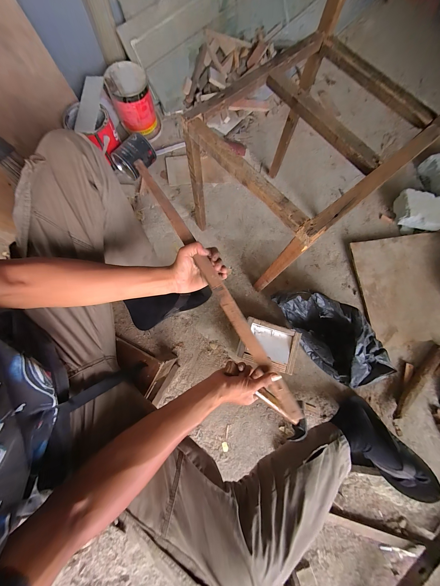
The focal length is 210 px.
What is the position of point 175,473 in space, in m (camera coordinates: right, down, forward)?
(-0.076, 0.311, 0.361)

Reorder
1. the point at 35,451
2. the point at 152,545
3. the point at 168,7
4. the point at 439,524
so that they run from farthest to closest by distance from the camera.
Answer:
1. the point at 168,7
2. the point at 439,524
3. the point at 152,545
4. the point at 35,451

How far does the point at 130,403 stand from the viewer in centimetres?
41.2

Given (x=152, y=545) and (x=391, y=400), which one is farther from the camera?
(x=391, y=400)

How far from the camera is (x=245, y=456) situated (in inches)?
25.76

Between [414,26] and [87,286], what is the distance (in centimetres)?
205.4

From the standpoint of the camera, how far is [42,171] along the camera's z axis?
0.365 m

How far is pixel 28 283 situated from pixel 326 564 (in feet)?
3.333

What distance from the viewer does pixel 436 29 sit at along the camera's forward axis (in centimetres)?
111.2

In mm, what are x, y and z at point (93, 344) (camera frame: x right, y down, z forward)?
(-246, 101, 407)

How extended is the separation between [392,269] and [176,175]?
89.3 centimetres

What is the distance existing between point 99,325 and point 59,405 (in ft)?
0.508

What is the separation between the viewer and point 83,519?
0.265 m

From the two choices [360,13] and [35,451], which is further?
[360,13]

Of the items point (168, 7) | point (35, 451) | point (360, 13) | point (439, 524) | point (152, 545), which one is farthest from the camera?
point (360, 13)

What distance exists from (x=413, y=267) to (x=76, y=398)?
1.060 m

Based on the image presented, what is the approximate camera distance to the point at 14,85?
0.625 meters

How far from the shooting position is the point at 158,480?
13.69 inches

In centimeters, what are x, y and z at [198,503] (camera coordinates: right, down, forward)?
(-3.6, 34.8, 34.7)

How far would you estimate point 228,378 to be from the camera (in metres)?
0.412

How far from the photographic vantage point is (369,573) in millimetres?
597

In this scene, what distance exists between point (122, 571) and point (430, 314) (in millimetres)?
1245

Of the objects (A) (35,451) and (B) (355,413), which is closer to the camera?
(A) (35,451)
